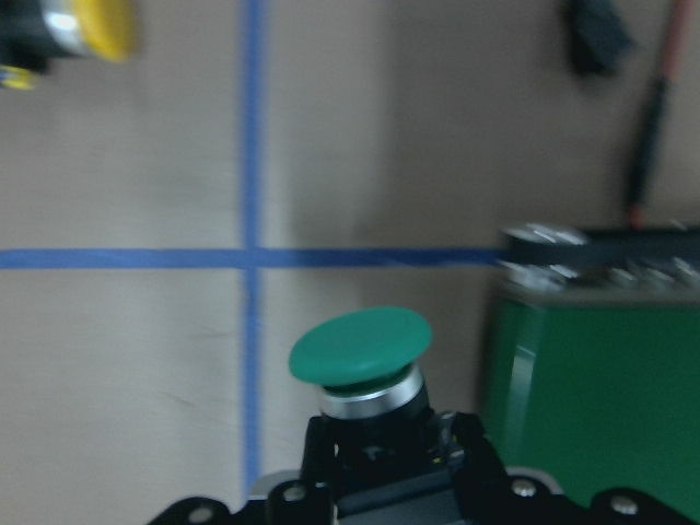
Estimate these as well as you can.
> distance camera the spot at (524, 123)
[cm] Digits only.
24.2
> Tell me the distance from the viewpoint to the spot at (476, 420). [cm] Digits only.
15.3
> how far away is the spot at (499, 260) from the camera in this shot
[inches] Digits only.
10.0
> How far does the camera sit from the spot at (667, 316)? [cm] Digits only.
19.1
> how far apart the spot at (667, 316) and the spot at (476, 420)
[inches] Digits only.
3.7
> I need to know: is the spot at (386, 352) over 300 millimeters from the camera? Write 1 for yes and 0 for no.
0
